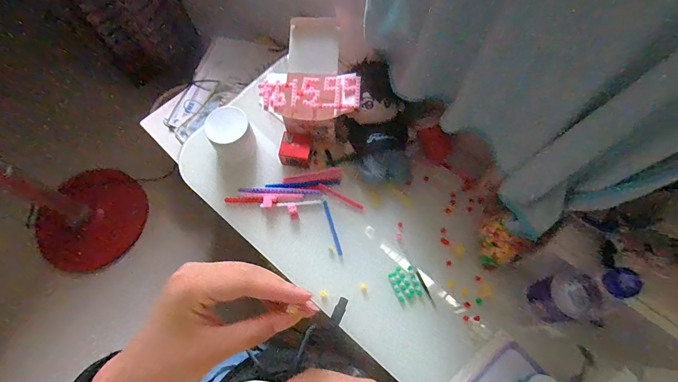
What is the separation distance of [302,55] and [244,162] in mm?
223

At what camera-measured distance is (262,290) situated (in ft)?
0.77

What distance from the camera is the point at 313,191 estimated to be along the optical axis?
64.3 centimetres

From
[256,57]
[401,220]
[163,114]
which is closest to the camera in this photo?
[401,220]

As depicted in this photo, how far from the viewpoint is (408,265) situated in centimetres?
59.6

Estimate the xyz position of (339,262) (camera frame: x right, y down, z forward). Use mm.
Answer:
(1, 122, 606)

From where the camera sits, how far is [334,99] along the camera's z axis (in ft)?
1.98

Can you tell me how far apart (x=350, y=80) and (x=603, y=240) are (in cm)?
43.9

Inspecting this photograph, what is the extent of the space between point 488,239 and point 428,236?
0.10 m

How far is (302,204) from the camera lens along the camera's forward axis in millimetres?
636

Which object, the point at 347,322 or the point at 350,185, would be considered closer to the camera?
the point at 347,322

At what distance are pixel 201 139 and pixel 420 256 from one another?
443 mm

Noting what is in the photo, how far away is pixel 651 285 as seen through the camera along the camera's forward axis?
44.6 centimetres

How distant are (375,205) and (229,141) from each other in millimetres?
286

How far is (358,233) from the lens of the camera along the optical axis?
61.9 cm

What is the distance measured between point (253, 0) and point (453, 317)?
0.98 metres

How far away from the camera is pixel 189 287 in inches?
8.81

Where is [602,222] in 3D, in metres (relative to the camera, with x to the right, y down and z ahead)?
(0.350, 0.042, 0.468)

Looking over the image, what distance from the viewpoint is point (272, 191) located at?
63.9 centimetres

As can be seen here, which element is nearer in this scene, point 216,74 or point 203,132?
point 203,132

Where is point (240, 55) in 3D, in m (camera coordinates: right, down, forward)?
(-0.280, -0.385, 1.001)

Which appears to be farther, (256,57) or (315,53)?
(256,57)

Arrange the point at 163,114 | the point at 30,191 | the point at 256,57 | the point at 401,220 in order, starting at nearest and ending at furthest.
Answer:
the point at 30,191 → the point at 401,220 → the point at 163,114 → the point at 256,57
